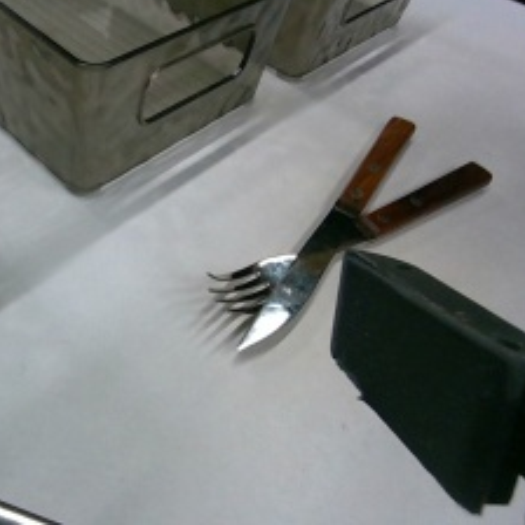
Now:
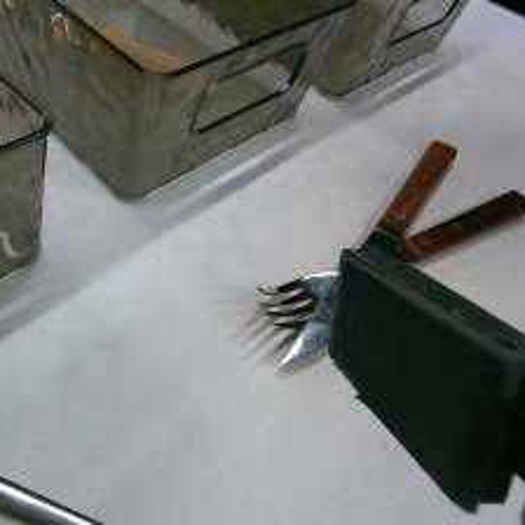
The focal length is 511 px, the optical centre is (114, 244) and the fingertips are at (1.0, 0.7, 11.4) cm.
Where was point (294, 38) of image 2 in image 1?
[238, 20]
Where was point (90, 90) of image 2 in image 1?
[33, 85]
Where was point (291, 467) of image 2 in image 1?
[247, 453]
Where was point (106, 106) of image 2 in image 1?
[49, 101]
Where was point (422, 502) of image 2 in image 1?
[381, 481]
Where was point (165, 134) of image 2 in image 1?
[111, 126]
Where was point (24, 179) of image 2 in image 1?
out of view
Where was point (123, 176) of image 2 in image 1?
[74, 171]
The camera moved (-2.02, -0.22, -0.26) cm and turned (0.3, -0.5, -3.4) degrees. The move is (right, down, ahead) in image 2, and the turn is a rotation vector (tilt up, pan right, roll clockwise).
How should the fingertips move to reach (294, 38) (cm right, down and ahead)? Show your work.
Match in image 1: (238, 20)
Lens distortion: small
With the camera's turn undone = (238, 20) rotated by (-0.3, 0.5, 3.4) degrees = (255, 31)
Disparity in x = 255 - 294 = -39 px
Pixels from centre = 255 - 114 = 141 px
Depth = (focal length * move right - pixels from centre * move ahead) / disparity = (511 * (-2.02) - 141 * (-0.26)) / (-39) = (-1032.22 - (-36.66)) / (-39) = -995.56 / (-39) = 25.5 cm
Right of the camera = (x - centre x) * depth / focal length = (294 - 114) * 25.5 / 511 = 9.0 cm
Down from the camera = (y - centre y) * depth / focal length = (38 - 244) * 25.5 / 511 = -10.3 cm
From the fingertips = (right, down, depth) - fingertips = (9.0, -10.3, 25.5) - (1.0, 0.7, 11.4) = (8.0, -11.0, 14.1) cm
Would closing now pinch that exact spot? no
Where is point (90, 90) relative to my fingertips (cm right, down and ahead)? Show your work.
Match in image 1: (33, 85)
Lens distortion: small
With the camera's turn undone = (33, 85) rotated by (-0.3, 0.5, 3.4) degrees = (47, 84)
Disparity in x = 47 - 90 = -43 px
Pixels from centre = 47 - 114 = -67 px
Depth = (focal length * move right - pixels from centre * move ahead) / disparity = (511 * (-2.02) - (-67) * (-0.26)) / (-43) = (-1032.22 - 17.42) / (-43) = -1049.64 / (-43) = 24.4 cm
Right of the camera = (x - centre x) * depth / focal length = (90 - 114) * 24.4 / 511 = -1.1 cm
Down from the camera = (y - centre y) * depth / focal length = (90 - 244) * 24.4 / 511 = -7.4 cm
From the fingertips = (right, down, depth) - fingertips = (-1.1, -7.4, 24.4) - (1.0, 0.7, 11.4) = (-2.1, -8.1, 13.0) cm
Would closing now pinch that exact spot? no
